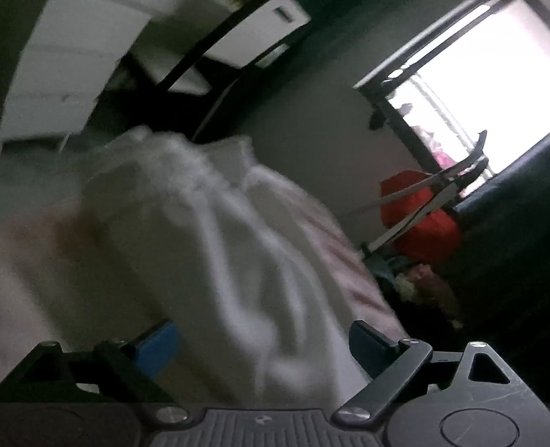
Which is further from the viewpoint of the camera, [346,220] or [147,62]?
[346,220]

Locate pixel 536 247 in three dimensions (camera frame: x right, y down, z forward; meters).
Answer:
(1.360, 0.083, 1.186)

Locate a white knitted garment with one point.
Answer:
[220,226]

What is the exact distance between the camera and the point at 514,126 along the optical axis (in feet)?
4.405

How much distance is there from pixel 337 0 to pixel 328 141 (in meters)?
0.837

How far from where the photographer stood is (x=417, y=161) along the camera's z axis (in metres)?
1.483

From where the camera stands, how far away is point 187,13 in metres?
0.826

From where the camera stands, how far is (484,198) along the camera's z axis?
126.7 centimetres

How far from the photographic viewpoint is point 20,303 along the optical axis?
5.06 inches

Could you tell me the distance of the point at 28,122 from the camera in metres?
0.731

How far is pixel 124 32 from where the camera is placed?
730 mm

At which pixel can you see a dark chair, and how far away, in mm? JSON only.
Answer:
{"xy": [228, 47], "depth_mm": 1009}

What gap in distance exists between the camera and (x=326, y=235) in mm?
510

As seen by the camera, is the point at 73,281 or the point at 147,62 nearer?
the point at 73,281

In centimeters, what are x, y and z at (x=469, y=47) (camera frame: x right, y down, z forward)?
(115.0, -107.4, 135.9)

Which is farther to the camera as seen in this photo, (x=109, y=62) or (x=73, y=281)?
(x=109, y=62)

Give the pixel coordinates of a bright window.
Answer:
[486, 67]

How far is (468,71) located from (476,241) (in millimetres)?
999

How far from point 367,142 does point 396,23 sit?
734mm

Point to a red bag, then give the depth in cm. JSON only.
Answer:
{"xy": [433, 236], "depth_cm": 116.9}

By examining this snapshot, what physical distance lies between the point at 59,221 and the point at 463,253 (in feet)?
5.261
